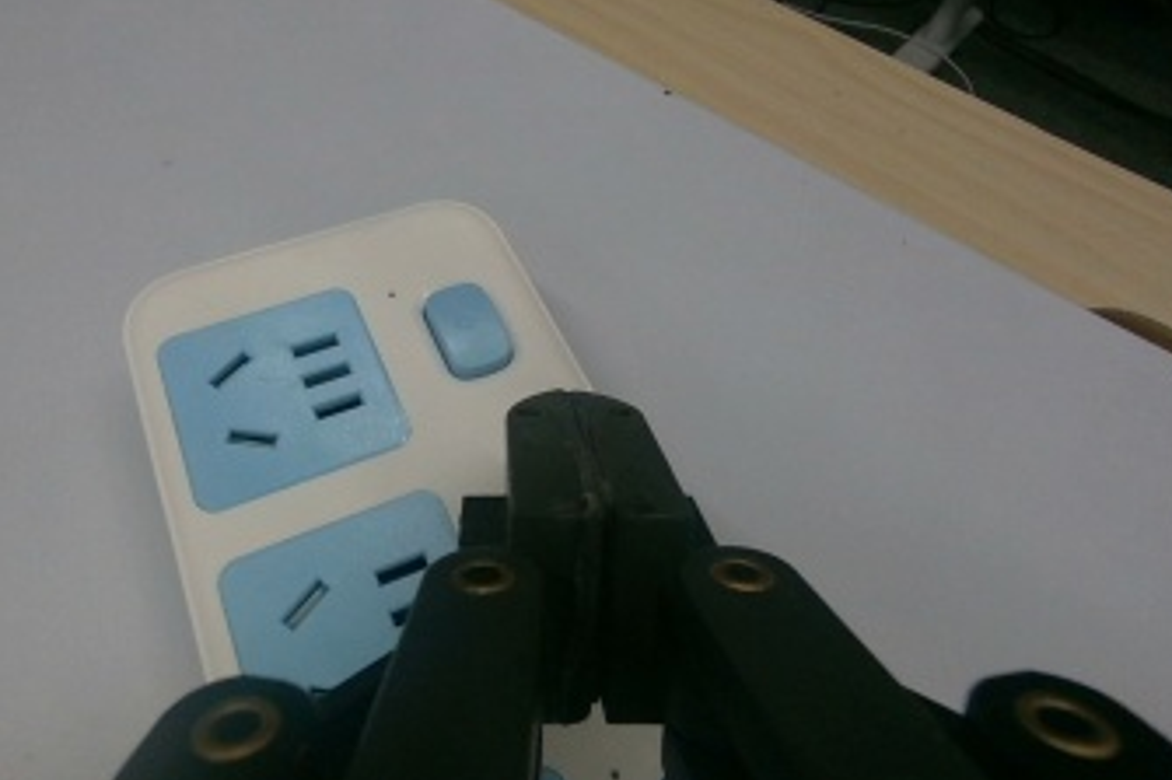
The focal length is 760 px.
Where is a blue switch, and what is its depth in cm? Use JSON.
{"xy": [470, 334], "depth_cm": 12.9}
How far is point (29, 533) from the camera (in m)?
0.138
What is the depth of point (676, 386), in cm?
16.5
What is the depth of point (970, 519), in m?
0.153
